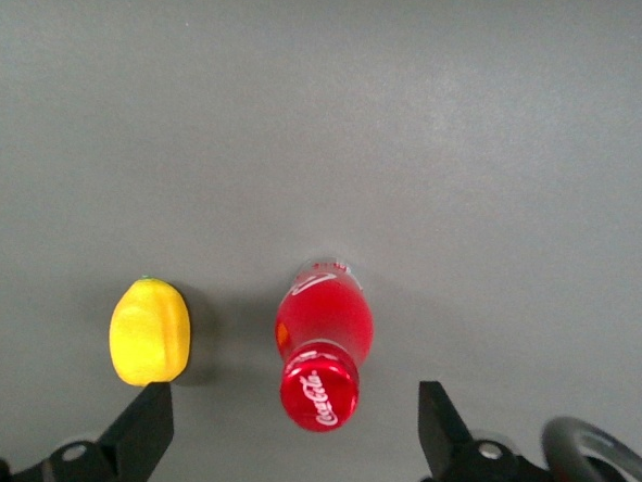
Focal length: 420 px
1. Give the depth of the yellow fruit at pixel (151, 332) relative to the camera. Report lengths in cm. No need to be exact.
roughly 28 cm
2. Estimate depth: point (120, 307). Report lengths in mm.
roughly 281 mm
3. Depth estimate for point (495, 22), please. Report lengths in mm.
roughly 295 mm
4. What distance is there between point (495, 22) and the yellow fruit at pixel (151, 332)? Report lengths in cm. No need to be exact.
roughly 32 cm
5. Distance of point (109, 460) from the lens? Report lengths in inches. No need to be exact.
roughly 4 in
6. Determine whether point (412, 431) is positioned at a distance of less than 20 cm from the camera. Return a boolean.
false
